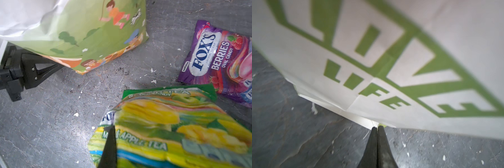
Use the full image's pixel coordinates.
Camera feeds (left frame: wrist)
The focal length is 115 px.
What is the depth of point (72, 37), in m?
0.117
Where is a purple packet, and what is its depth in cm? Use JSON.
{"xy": [238, 64], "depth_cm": 20.3}
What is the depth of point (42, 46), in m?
0.113
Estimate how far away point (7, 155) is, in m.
0.295
